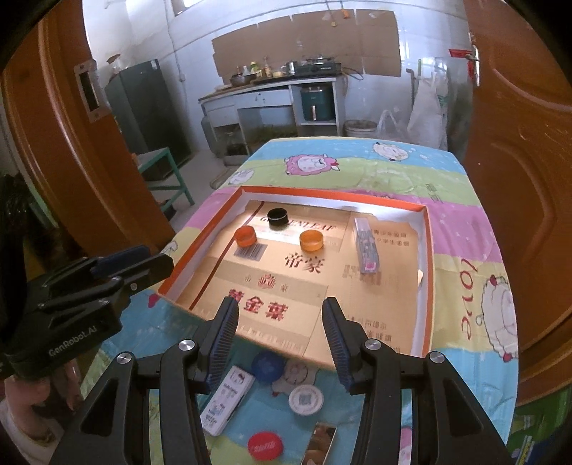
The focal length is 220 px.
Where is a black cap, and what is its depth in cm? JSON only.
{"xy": [278, 217], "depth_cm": 32.8}
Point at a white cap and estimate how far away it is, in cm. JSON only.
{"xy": [306, 399], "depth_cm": 15.5}
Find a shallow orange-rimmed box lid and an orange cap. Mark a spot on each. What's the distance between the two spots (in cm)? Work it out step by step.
Shallow orange-rimmed box lid: pixel (427, 246), depth ≈ 22.4 cm
Orange cap: pixel (245, 235), depth ≈ 29.9 cm
Offset in the image plane ≈ 22.5 cm
Depth offset = 29.9 - 22.4 = 7.5 cm
Straight-line distance = √(offset in the image plane² + depth offset²) = √(22.5² + 7.5²) = 23.7 cm
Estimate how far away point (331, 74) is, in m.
1.137
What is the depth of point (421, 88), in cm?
94.8
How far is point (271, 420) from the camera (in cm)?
15.4
